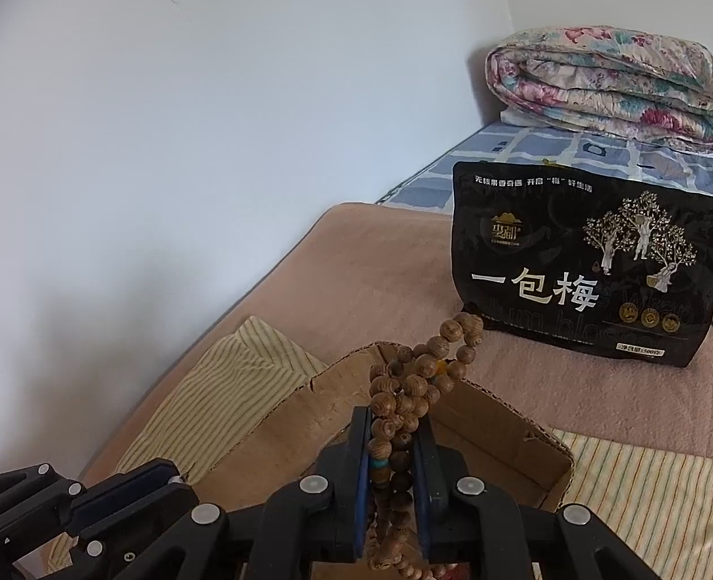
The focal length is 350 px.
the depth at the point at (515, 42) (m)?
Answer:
Around 0.682 m.
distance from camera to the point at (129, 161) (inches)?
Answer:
I'd estimate 12.8 in.
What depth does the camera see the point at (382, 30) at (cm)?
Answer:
It's about 55.4 cm away.
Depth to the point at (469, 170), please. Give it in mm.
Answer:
Roughly 266 mm from the viewpoint.
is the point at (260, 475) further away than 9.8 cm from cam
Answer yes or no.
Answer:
Yes.
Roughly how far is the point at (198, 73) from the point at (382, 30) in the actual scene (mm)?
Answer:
Approximately 395 mm.
